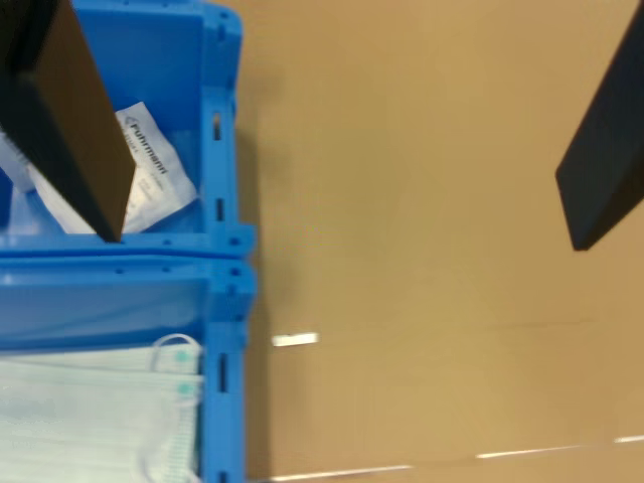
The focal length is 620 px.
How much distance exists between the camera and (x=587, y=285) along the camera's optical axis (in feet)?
1.304

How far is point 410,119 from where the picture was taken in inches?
17.53

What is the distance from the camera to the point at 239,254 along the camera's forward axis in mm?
289

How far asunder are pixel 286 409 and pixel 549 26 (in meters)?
0.338

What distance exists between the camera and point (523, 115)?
0.443 metres

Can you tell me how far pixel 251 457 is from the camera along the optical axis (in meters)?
0.366

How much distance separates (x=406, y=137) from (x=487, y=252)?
3.93 inches

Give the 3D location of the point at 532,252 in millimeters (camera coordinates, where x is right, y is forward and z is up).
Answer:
(135, 406, -8)

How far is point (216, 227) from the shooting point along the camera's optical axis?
0.298m

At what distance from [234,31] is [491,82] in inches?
8.01

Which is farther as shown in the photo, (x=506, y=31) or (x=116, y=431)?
(x=506, y=31)

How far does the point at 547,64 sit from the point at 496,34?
0.044m

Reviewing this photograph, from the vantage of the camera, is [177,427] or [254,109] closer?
[177,427]

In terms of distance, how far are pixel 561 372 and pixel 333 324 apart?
141 millimetres

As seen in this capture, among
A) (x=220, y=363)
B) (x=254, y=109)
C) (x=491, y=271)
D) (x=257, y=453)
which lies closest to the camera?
(x=220, y=363)

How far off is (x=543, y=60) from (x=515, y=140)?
0.071m

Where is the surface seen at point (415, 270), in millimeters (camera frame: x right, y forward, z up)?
(59, 404, -20)

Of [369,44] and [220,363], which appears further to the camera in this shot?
[369,44]

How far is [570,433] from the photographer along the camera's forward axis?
36.7cm

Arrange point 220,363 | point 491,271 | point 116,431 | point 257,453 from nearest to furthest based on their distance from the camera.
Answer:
point 220,363 < point 116,431 < point 257,453 < point 491,271

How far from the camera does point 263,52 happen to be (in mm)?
470

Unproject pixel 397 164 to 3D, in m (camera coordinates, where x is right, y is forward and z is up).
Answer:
(0.051, 0.433, 0.053)

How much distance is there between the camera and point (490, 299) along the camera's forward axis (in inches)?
15.60
